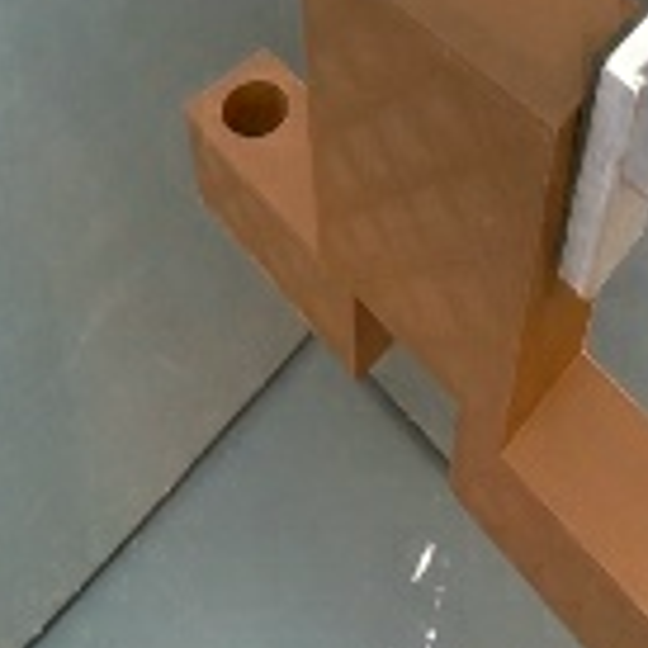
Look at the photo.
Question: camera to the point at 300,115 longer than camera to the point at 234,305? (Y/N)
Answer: N

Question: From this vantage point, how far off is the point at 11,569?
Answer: 369 mm

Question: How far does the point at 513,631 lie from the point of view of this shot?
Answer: 360 mm

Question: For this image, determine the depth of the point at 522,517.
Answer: 176 mm

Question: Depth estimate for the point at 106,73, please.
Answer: 379 mm

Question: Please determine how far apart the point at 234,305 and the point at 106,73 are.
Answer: 111 mm

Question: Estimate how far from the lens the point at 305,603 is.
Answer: 377 mm

